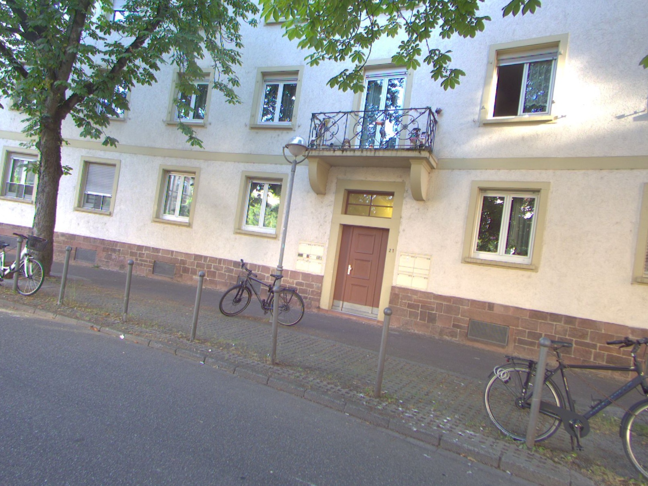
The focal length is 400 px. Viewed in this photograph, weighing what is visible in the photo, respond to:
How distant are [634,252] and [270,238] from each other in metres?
8.05

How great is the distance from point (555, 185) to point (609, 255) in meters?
1.63

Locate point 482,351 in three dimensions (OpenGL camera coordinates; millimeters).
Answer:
(3289, -2174, -8454)

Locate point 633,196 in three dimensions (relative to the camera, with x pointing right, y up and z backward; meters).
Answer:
(5.75, 0.84, -7.78)

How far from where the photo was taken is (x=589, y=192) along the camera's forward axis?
8.12 meters

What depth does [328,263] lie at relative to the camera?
34.7 ft

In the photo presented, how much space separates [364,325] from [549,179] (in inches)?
196

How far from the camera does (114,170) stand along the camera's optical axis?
1307 cm

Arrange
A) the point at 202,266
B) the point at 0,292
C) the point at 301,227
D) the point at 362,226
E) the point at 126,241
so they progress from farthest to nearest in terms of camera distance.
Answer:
the point at 126,241 > the point at 202,266 > the point at 301,227 > the point at 362,226 > the point at 0,292

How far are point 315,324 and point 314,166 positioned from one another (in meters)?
3.86

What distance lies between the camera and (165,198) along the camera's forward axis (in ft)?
41.6

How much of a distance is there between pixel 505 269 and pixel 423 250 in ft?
5.82

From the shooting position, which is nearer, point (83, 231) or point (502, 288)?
point (502, 288)

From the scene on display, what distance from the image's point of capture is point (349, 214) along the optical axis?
10762 millimetres

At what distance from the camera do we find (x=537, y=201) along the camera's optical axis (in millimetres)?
8702

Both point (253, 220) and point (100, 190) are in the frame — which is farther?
point (100, 190)

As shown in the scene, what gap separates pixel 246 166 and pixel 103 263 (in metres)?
5.75

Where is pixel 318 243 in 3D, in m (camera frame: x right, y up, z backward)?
(-0.16, -0.01, -10.72)

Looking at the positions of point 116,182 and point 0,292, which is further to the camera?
point 116,182

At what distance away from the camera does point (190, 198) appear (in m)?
12.9

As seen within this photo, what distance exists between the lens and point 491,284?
8807 mm

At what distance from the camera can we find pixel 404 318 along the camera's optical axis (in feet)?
31.2

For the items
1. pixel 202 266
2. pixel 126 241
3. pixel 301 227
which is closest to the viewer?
pixel 301 227
